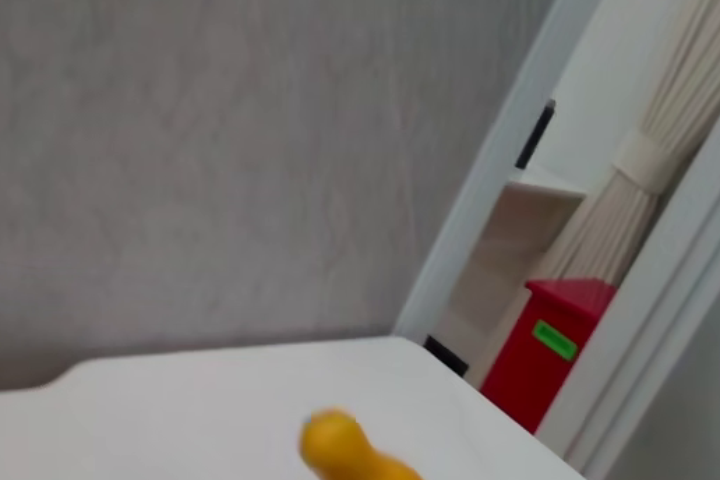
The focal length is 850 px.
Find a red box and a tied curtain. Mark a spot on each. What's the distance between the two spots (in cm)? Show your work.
Red box: at (549, 349), depth ≈ 148.3 cm
Tied curtain: at (680, 98), depth ≈ 178.7 cm
Difference across the image ≈ 60.0 cm
Depth difference = 178.7 − 148.3 = 30.4 cm
Straight-line distance = √(difference across the image² + depth difference²) = √(60.0² + 30.4²) = 67.3 cm
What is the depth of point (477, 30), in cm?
67.0
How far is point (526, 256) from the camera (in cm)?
204.0
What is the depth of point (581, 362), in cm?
140.4
